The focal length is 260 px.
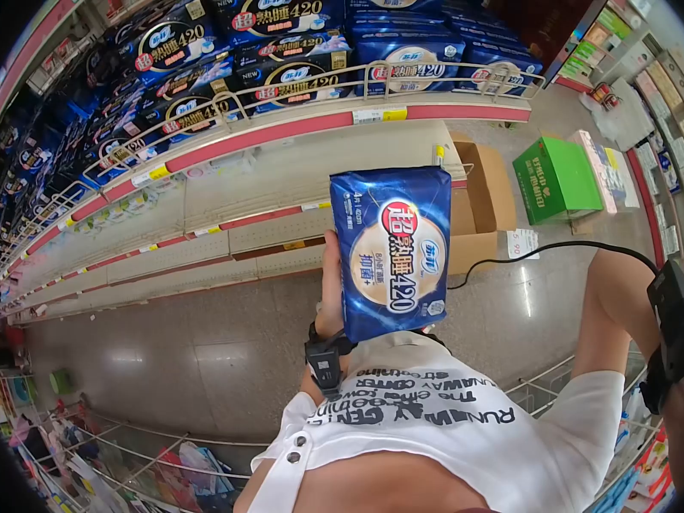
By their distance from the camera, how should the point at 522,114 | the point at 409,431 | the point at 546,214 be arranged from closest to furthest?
1. the point at 409,431
2. the point at 522,114
3. the point at 546,214

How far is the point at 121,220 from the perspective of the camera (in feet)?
1.964

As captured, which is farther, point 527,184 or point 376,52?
point 527,184

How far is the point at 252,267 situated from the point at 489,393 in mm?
1185

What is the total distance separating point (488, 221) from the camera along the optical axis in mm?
1271

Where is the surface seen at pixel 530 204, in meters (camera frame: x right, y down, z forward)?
(1.271, -0.350, 1.414)

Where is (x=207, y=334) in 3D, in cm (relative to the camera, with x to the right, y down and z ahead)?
(-80.7, 46.4, 136.5)

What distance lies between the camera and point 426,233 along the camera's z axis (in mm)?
195

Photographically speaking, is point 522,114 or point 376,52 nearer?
point 376,52

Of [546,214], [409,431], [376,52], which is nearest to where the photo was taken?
[409,431]

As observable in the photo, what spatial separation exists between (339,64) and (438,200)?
211 mm

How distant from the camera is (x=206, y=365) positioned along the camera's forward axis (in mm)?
1328

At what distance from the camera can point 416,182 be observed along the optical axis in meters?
0.185

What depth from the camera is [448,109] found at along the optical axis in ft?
1.085

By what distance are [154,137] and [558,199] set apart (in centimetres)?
184.9

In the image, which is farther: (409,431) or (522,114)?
(522,114)

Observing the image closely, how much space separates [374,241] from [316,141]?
0.540 meters

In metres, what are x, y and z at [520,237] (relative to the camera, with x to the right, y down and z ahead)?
(1.182, -0.124, 1.446)

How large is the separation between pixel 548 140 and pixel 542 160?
0.141 m

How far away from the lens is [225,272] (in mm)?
1223

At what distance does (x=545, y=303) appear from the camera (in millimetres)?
1458

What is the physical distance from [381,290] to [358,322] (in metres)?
0.040

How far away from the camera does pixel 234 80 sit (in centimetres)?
23.9
